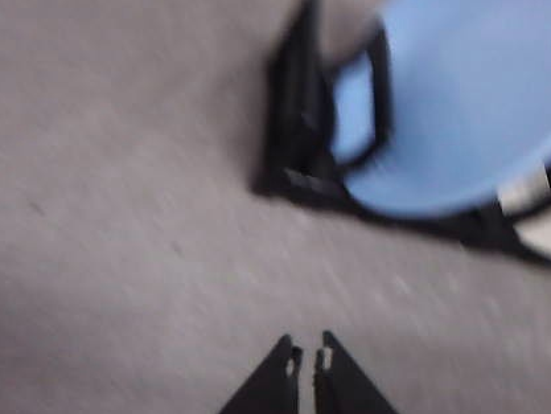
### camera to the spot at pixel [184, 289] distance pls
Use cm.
32.7

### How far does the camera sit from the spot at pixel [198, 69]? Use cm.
41.5

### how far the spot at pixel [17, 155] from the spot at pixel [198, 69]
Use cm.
13.7

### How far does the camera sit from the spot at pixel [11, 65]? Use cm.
36.1

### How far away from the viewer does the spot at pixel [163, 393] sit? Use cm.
29.5

